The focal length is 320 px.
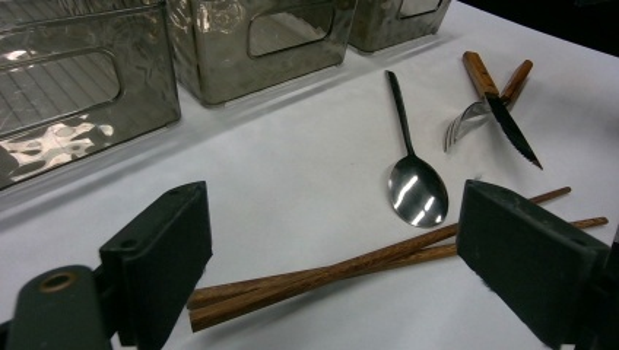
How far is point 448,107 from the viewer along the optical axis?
279 mm

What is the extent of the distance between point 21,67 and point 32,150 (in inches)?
1.68

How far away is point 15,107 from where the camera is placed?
141mm

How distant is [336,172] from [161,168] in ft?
0.347

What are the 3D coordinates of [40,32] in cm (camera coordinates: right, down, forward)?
(-11.3, -6.0, 13.2)

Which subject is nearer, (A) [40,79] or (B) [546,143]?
(A) [40,79]

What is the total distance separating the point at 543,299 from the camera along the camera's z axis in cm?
6.5

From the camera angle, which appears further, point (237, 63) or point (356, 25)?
point (356, 25)

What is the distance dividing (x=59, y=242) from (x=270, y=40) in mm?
175

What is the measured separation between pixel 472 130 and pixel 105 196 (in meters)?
0.263

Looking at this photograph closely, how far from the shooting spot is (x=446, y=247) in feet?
0.552

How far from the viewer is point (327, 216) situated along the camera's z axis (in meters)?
0.178

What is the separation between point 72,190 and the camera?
0.546ft

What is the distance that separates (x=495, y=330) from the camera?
14.5cm

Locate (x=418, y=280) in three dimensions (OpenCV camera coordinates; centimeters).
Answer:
(5.4, 5.3, 15.8)

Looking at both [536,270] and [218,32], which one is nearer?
[536,270]

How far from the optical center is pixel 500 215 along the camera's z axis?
0.249 ft

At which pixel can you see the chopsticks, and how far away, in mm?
(329,271), 148 mm
